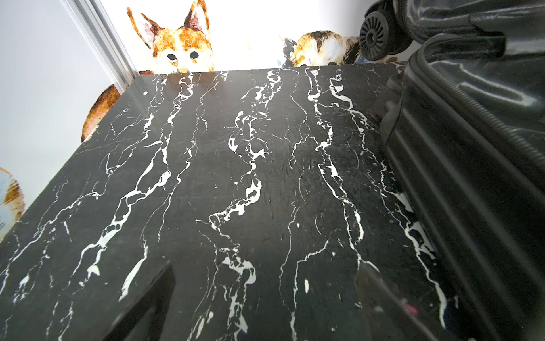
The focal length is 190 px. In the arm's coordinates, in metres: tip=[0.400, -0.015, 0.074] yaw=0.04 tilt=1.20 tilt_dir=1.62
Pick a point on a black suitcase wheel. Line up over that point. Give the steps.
Black suitcase wheel: pixel (377, 31)
Spot straight below the gripper: (270, 299)
Gap right in the picture ~ 0.140 m
Gap up in the picture ~ 0.249 m
Picture right, in the arm's axes = (cos(yaw), sin(yaw)) = (cos(0.04), sin(0.04)) = (0.999, 0.040)
Picture up, in the arm's axes = (-sin(yaw), cos(yaw)) = (-0.040, 0.999)
Move = gap right * picture right + gap up * picture up = 0.140 * (0.999, 0.040) + 0.249 * (-0.040, 0.999) = (0.130, 0.254) m
Target = tip + move = (0.400, -0.015) + (0.130, 0.254) = (0.530, 0.239) m
Distance to move = sqrt(0.130**2 + 0.254**2) = 0.285 m
Lined up to begin with (within 0.02 m)? 0.285 >= 0.02, so no
